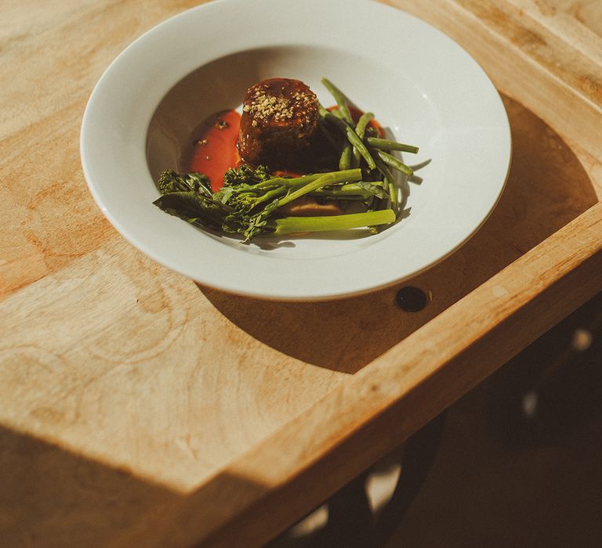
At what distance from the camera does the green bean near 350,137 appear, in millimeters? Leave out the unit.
541

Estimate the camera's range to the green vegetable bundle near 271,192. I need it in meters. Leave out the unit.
0.509

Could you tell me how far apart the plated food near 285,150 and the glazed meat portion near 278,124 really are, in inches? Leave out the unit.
0.9

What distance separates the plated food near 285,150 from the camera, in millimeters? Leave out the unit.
544

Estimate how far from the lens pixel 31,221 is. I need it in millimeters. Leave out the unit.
498

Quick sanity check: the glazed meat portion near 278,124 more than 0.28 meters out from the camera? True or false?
true

